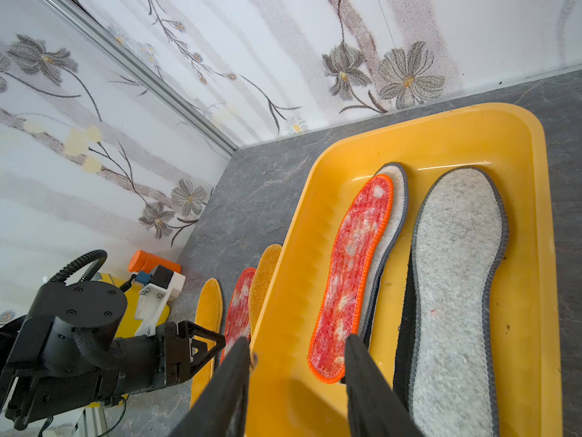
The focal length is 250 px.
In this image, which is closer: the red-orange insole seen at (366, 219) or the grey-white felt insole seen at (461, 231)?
The grey-white felt insole, by the look of it.
